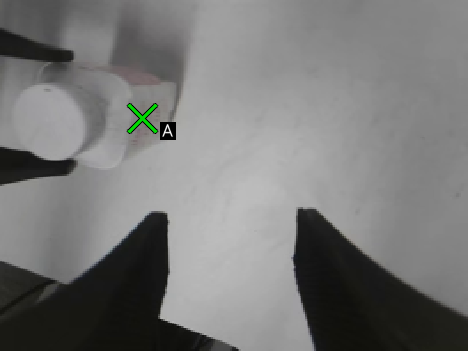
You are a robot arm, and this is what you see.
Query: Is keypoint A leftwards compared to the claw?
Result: Yes.
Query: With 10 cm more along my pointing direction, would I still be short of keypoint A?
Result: Yes.
